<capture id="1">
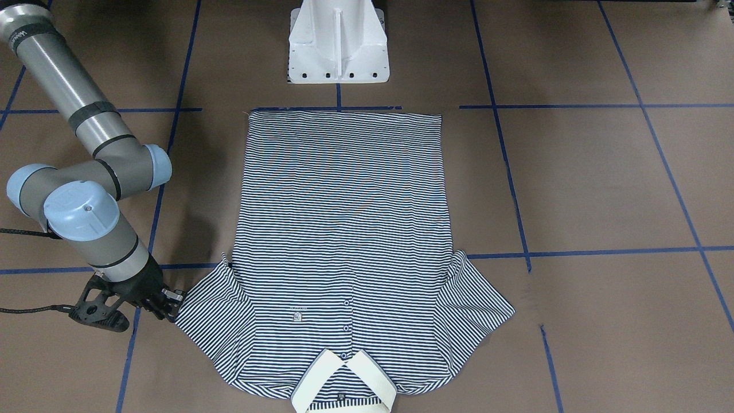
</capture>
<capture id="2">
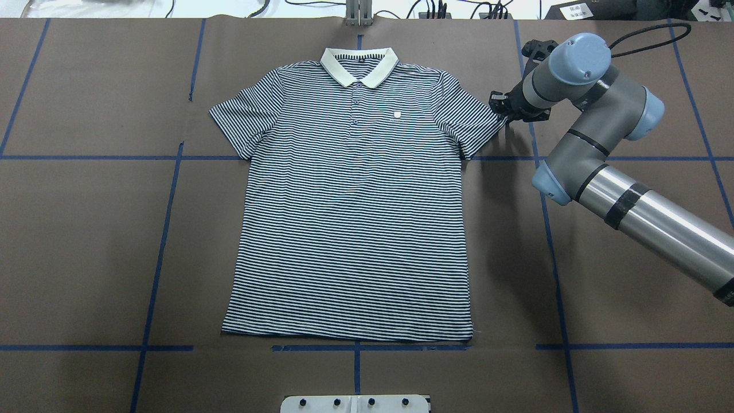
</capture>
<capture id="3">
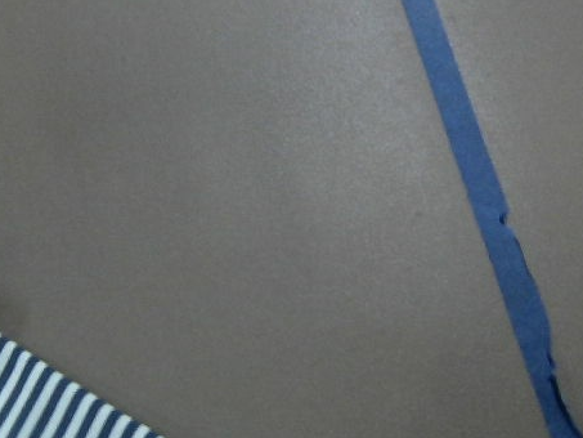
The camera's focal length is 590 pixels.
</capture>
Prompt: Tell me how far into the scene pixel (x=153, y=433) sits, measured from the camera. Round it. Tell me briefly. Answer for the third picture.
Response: Approximately 17 centimetres.

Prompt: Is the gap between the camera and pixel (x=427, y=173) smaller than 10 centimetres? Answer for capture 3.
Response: nope

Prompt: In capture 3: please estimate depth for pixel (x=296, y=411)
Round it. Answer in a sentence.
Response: That's 17 centimetres.

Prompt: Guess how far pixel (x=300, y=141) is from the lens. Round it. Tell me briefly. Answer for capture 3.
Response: Looks like 19 centimetres.

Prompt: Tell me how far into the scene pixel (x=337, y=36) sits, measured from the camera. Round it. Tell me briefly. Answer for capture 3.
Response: Somewhere near 20 centimetres.

